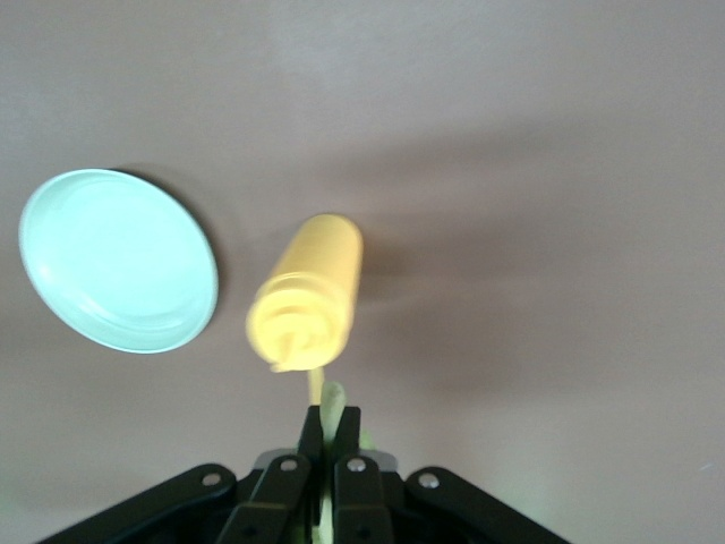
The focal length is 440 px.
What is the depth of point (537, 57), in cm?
35.0
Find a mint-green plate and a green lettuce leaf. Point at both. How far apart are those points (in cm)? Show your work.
Mint-green plate: pixel (120, 261), depth ≈ 45.6 cm
Green lettuce leaf: pixel (332, 406), depth ≈ 15.2 cm
Offset in the image plane ≈ 25.2 cm
Depth offset = 45.6 - 15.2 = 30.4 cm
Distance = sqrt(offset in the image plane^2 + depth offset^2) = sqrt(25.2^2 + 30.4^2) = 39.5 cm
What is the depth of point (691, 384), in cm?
46.3
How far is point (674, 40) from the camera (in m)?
0.337
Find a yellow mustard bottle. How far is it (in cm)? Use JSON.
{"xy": [306, 302], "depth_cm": 27.3}
